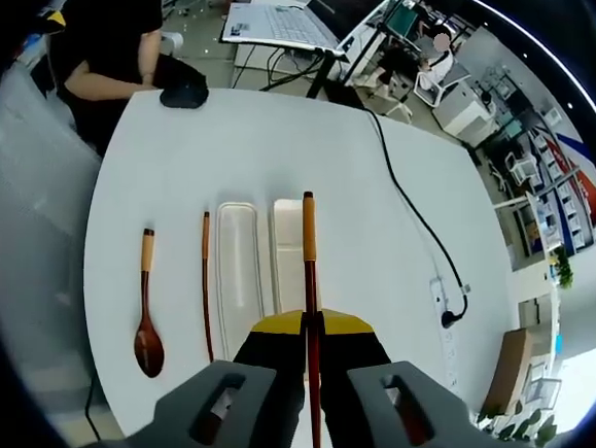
[request] Checking: how far is the spot at (165,148) from my camera right now?
Options: 0.63 m | 0.29 m | 1.38 m
[reply] 0.29 m
[request] Estimate how far from the lens the spot at (291,99) is.
Options: 0.29 m | 0.61 m | 0.20 m | 0.42 m
[reply] 0.42 m
[request] What's the distance to the spot at (323,236) from the camera position?
Options: 0.16 m | 0.32 m
[reply] 0.32 m
